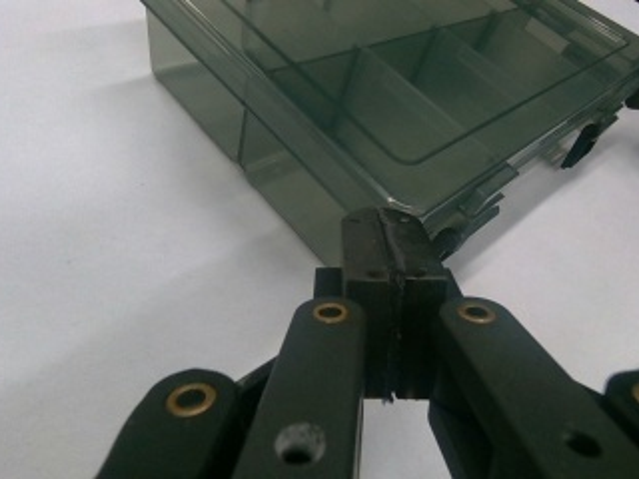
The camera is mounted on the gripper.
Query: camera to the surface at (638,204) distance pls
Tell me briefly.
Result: Approximately 215 mm.
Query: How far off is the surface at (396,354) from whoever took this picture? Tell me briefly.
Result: About 77 mm from the camera.
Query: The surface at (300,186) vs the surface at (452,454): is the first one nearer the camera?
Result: no
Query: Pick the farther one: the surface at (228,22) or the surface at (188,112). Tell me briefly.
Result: That would be the surface at (188,112).
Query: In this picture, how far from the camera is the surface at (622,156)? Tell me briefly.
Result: Roughly 239 mm from the viewpoint.
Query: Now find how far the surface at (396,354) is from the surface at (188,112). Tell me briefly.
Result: Straight line: 134 mm.
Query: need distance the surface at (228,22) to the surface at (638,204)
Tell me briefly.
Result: Close to 212 mm.
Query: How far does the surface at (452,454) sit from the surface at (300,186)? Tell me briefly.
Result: approx 89 mm
